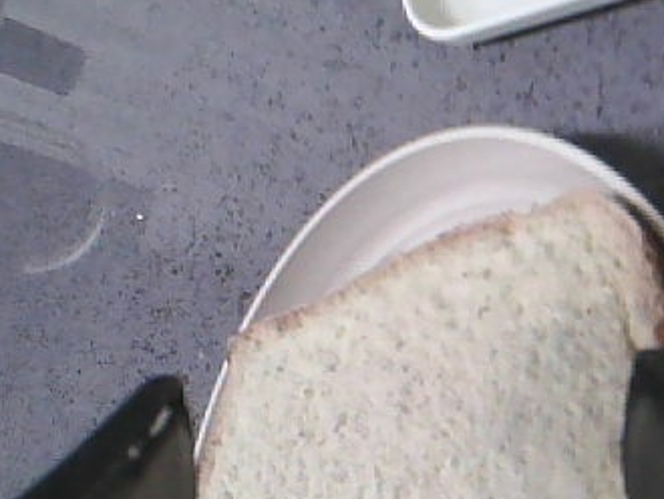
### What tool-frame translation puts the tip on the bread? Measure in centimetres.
0.0 cm to the left, 4.9 cm down, 5.1 cm forward

